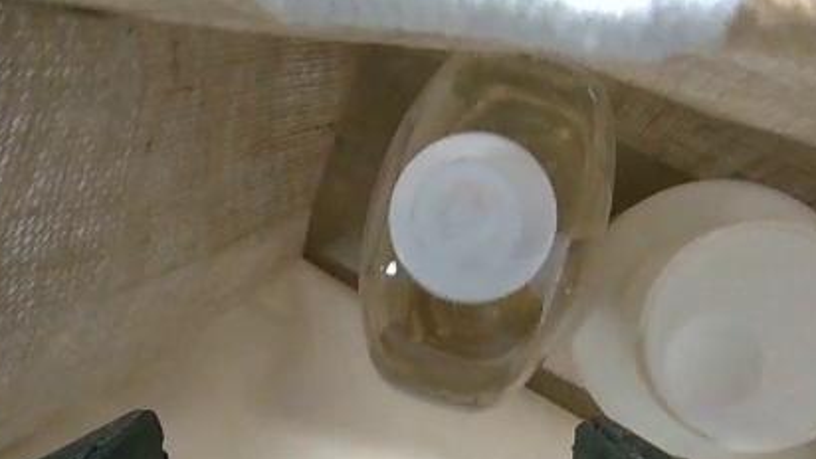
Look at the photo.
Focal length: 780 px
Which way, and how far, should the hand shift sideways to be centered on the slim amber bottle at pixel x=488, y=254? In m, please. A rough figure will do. Roughly 0.02 m right.
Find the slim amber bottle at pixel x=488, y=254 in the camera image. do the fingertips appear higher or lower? In the camera image, the fingertips appear lower than the slim amber bottle at pixel x=488, y=254.
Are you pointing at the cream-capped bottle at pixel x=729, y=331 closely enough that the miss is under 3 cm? no
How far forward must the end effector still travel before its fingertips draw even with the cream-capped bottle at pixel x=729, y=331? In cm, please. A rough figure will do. 2 cm from the fingertips.
